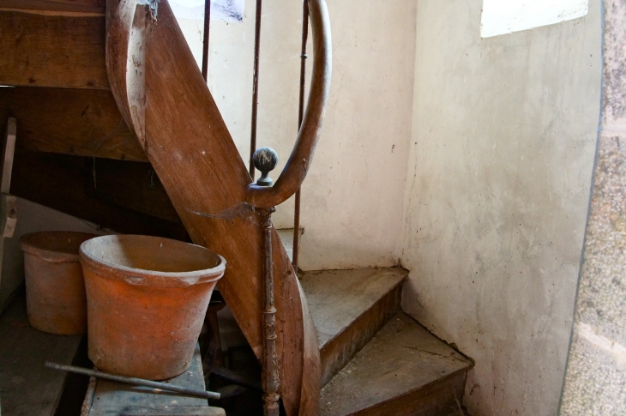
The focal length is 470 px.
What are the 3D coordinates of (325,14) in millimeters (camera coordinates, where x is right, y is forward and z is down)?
(37, 1390, -571)

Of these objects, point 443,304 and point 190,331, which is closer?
point 190,331

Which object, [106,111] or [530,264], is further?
[530,264]

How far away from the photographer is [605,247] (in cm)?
80

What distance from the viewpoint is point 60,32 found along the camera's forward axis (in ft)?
4.18

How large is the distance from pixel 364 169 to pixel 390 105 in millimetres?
391

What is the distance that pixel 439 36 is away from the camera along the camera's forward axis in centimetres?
250

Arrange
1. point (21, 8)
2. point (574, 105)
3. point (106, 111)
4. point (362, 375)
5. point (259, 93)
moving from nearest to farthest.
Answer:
point (21, 8)
point (106, 111)
point (574, 105)
point (362, 375)
point (259, 93)

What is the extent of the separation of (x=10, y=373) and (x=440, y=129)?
211 centimetres

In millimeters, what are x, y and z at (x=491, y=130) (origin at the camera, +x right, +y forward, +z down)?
(804, 2119, -347)

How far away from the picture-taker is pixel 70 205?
6.57 ft

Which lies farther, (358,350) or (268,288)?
(358,350)

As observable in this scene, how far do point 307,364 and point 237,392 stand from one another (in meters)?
0.48

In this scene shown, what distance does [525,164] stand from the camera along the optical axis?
6.36 ft

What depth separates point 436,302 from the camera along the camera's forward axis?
2.52 metres

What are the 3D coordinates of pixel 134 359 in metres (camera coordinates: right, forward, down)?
(-0.50, 1.31, 0.42)

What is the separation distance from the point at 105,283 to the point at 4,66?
25.1 inches

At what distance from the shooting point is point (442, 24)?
2467 millimetres

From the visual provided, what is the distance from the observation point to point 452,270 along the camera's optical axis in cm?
239

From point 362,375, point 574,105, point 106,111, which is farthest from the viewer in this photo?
point 362,375

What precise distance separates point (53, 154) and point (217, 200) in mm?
864

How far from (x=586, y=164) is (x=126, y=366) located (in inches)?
65.0

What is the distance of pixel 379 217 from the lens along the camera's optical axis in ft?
9.23
